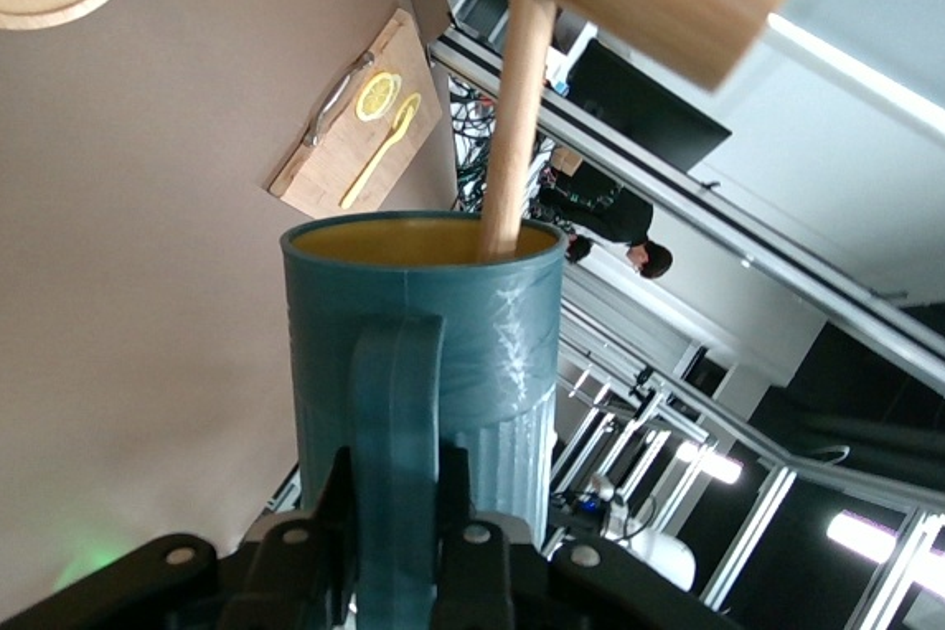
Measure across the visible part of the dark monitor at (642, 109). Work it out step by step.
Real size ≈ 30.8 cm
Opposite edges: (574, 64), (706, 152)
Size in the image = √((706 − 574)² + (152 − 64)²) = 159 px
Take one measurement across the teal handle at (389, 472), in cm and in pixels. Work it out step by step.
Real size ≈ 1.7 cm
Opposite edges: (356, 471), (438, 474)
Size in the image = √((438 − 356)² + (474 − 471)²) = 82 px
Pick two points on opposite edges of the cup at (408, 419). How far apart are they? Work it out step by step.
Real size ≈ 6.7 cm
Opposite edges: (298, 423), (552, 415)
Size in the image = √((552 − 298)² + (423 − 415)²) = 254 px
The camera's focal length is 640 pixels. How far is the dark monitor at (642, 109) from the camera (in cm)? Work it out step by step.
Distance from the camera = focal length × real size ÷ size in the image = 640 × 30.8 ÷ 159 = 124.0 cm
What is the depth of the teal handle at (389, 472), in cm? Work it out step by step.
Distance from the camera = focal length × real size ÷ size in the image = 640 × 1.7 ÷ 82 = 13.3 cm
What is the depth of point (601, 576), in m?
0.103
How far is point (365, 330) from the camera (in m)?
0.142
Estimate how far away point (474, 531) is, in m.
0.117
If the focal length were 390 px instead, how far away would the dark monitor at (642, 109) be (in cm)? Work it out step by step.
Distance from the camera = focal length × real size ÷ size in the image = 390 × 30.8 ÷ 159 = 75.5 cm
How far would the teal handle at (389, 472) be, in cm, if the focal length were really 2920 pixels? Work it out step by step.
Distance from the camera = focal length × real size ÷ size in the image = 2920 × 1.7 ÷ 82 = 60.5 cm
